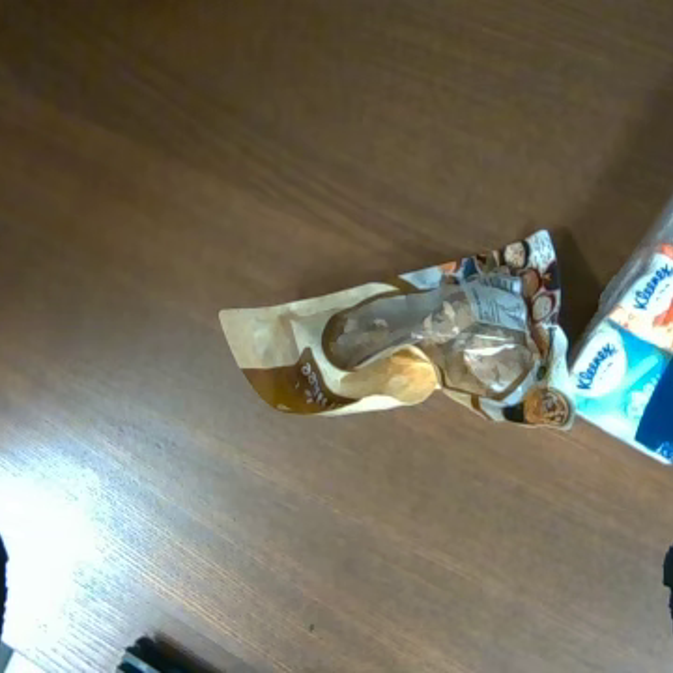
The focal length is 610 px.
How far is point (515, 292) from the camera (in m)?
0.386
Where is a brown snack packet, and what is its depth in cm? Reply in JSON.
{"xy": [352, 352], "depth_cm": 37.8}
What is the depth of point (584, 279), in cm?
39.8
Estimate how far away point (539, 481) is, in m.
0.391
